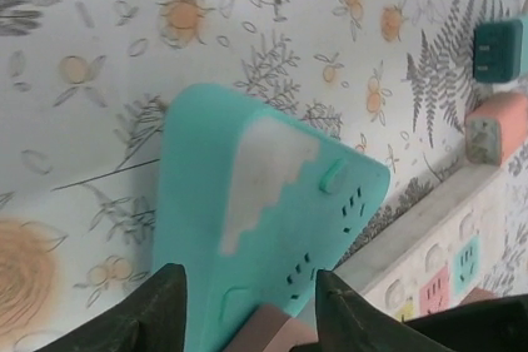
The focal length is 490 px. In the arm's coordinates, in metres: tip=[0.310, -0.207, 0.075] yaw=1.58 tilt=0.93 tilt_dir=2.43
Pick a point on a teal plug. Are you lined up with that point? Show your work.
Teal plug: pixel (504, 44)
Spot straight below the gripper: (187, 252)
Gap right in the picture ~ 0.264 m
Gap up in the picture ~ 0.091 m
Picture right, in the arm's axes = (cos(yaw), sin(yaw)) = (cos(1.58), sin(1.58)) = (-0.009, 1.000)
Picture up, in the arm's axes = (-sin(yaw), cos(yaw)) = (-1.000, -0.009)
Move = gap right * picture right + gap up * picture up = 0.264 * (-0.009, 1.000) + 0.091 * (-1.000, -0.009) = (-0.093, 0.263) m
Target = tip + move = (0.310, -0.207) + (-0.093, 0.263) = (0.217, 0.056) m
Distance to move = sqrt((-0.093)**2 + 0.263**2) = 0.279 m
Lined up (within 0.02 m)? 0.279 >= 0.02, so no
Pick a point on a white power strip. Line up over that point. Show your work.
White power strip: pixel (418, 269)
Spot straight below the gripper: (187, 252)
Gap right in the picture ~ 0.168 m
Gap up in the picture ~ -0.046 m
Picture right, in the arm's axes = (cos(yaw), sin(yaw)) = (cos(1.58), sin(1.58)) = (-0.009, 1.000)
Picture up, in the arm's axes = (-sin(yaw), cos(yaw)) = (-1.000, -0.009)
Move = gap right * picture right + gap up * picture up = 0.168 * (-0.009, 1.000) + (-0.046) * (-1.000, -0.009) = (0.044, 0.168) m
Target = tip + move = (0.310, -0.207) + (0.044, 0.168) = (0.354, -0.039) m
Distance to move = sqrt(0.044**2 + 0.168**2) = 0.174 m
Lined up before moving (within 0.02 m)? 0.174 >= 0.02, so no
